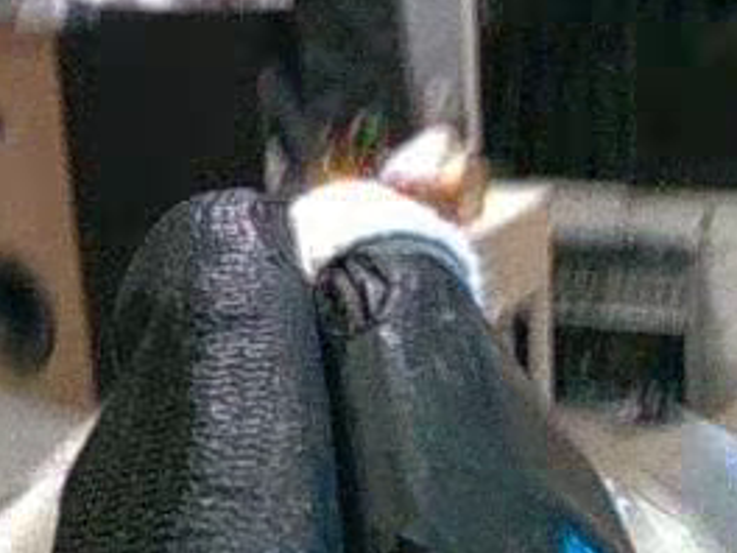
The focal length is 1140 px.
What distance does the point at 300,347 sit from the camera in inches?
2.90

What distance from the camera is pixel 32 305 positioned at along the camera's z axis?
918 mm

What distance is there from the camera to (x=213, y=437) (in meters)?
0.064

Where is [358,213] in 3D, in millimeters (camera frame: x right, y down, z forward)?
(-1, -5, 90)

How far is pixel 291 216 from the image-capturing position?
9.3 cm

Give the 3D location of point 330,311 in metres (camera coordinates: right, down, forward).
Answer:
(-0.003, 0.002, 0.081)

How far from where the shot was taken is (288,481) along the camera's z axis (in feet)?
0.208

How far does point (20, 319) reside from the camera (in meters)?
0.930

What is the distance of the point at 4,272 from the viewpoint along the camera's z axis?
92.5cm

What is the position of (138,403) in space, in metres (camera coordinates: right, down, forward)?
(-0.014, 0.008, 0.068)

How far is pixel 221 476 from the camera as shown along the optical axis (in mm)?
62

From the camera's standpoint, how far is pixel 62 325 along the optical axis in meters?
0.905
